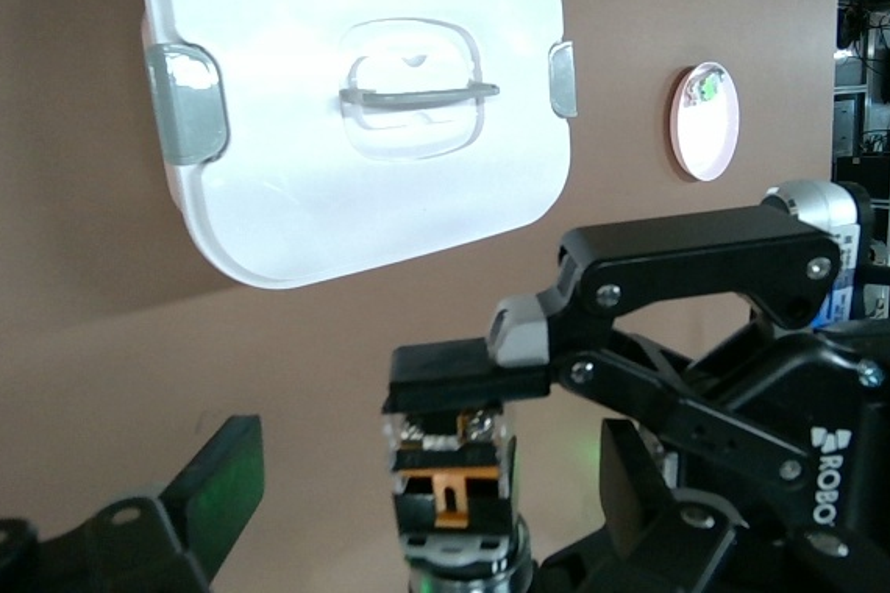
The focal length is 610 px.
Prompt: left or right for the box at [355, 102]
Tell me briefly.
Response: Looks like left.

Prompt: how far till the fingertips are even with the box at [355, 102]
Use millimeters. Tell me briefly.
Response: Around 245 mm to go.

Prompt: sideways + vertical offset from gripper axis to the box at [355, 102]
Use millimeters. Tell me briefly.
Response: Go 65 mm to the left and 122 mm up.

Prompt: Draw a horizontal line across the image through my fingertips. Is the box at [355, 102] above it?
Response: Yes.

